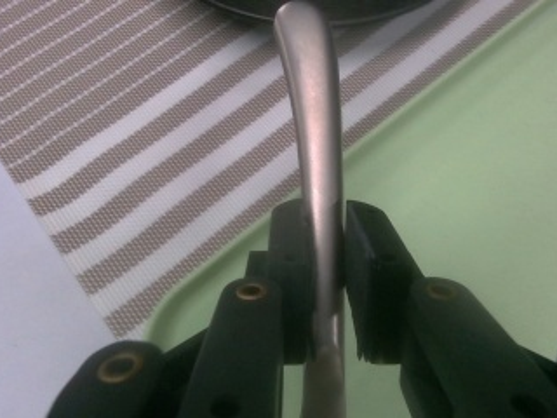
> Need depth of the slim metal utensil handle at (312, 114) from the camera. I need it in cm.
9.5 cm
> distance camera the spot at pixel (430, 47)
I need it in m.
0.198 m
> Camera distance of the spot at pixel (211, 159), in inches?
7.2 in
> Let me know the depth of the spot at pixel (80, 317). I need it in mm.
165 mm
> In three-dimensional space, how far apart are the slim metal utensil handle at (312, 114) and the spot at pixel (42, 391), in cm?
15.8 cm
